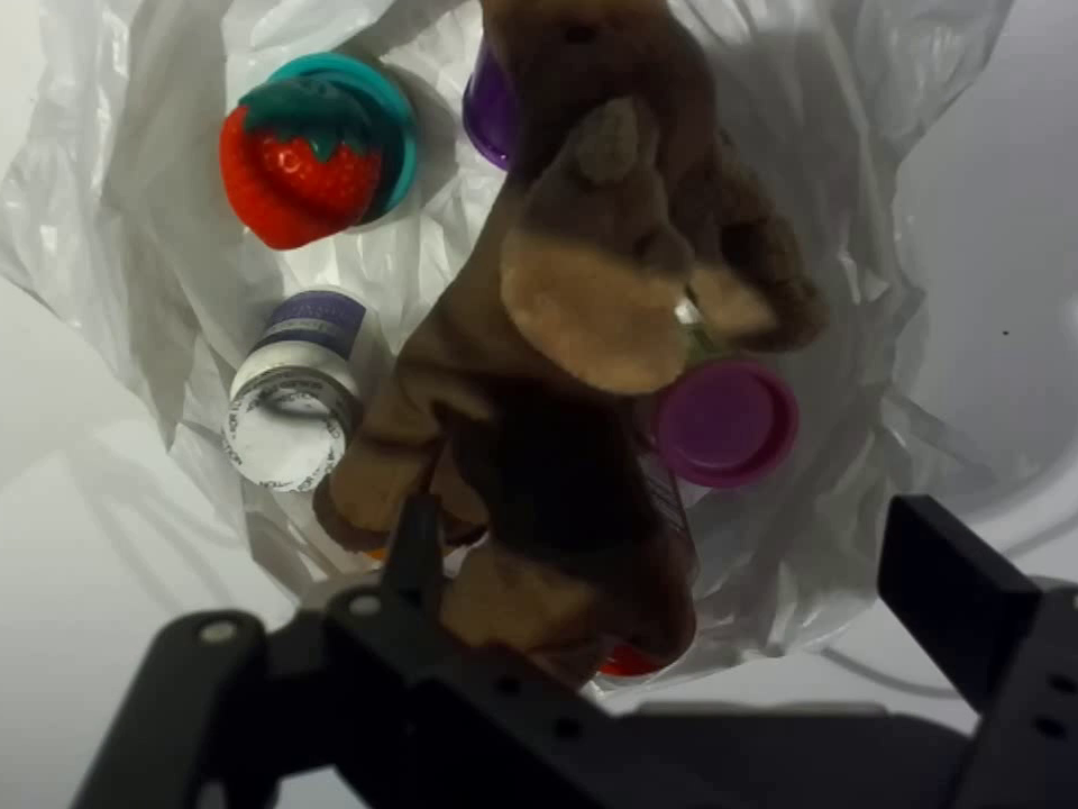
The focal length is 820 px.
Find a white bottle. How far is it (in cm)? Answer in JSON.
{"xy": [284, 432], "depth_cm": 26.1}
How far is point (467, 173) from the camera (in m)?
0.295
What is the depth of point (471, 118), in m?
0.265
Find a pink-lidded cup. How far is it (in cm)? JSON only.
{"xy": [724, 425], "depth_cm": 29.7}
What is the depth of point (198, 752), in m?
0.086
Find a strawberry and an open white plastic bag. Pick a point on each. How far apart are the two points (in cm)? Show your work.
Strawberry: pixel (294, 187), depth ~ 21.7 cm
Open white plastic bag: pixel (832, 539), depth ~ 29.3 cm
Difference in the image plane ~ 20.1 cm
Depth difference = 29.3 - 21.7 = 7.6 cm
Distance = sqrt(difference in the image plane**2 + depth difference**2) = sqrt(20.1**2 + 7.6**2) = 21.5 cm
